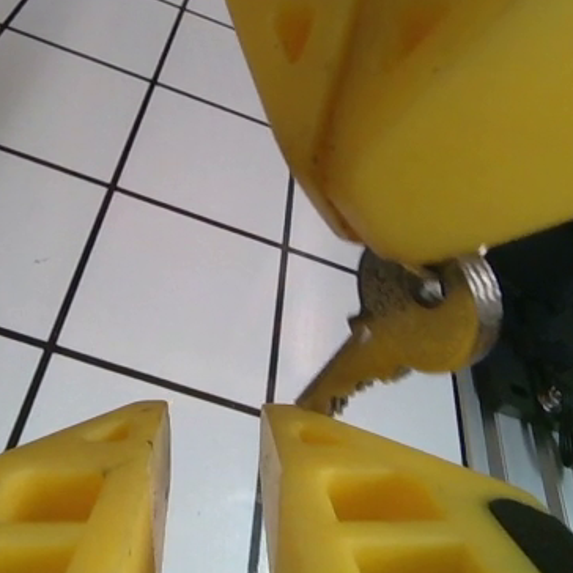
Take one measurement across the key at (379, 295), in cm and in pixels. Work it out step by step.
Real size ≈ 1.4 cm
Opposite edges: (364, 254), (407, 371)
Size in the image = √((407 - 364)² + (371 - 254)²) = 125 px
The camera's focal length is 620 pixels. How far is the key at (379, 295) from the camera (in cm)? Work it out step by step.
Depth = focal length × real size / size in the image = 620 × 1.4 / 125 = 6.9 cm
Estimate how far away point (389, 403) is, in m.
0.299
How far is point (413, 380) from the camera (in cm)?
31.3
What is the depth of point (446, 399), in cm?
31.2
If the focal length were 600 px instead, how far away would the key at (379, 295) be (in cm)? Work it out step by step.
Depth = focal length × real size / size in the image = 600 × 1.4 / 125 = 6.7 cm
